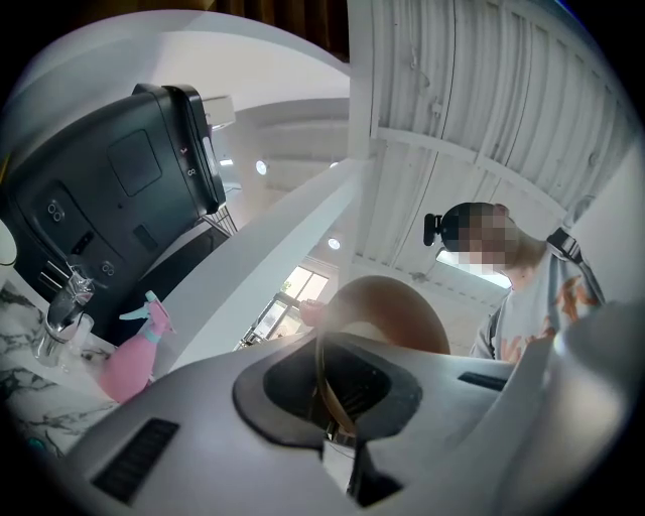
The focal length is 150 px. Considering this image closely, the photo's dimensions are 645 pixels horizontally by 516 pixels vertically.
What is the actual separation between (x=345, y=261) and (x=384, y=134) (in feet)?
6.15

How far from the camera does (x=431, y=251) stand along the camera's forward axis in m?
1.88

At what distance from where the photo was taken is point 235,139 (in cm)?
363.8

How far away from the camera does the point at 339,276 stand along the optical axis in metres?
2.95

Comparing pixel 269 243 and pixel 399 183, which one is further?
pixel 399 183

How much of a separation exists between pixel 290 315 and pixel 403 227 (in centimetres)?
512.6

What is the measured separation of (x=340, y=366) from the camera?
85 millimetres

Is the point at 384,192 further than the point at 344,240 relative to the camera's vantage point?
No

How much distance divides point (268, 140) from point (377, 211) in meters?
3.71

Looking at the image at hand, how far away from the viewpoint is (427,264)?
6.740 ft

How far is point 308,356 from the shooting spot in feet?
0.29

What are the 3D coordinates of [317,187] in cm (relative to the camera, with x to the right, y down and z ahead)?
(-1.9, -42.0, 86.8)

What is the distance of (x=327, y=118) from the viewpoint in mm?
2469

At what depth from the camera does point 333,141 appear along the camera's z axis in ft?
8.92

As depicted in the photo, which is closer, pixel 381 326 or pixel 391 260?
pixel 381 326

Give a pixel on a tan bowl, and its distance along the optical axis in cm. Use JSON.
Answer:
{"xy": [389, 312], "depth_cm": 13.7}

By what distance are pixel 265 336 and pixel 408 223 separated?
5.61 metres

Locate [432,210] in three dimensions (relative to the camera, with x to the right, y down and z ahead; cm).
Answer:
(132.3, -56.5, 153.0)
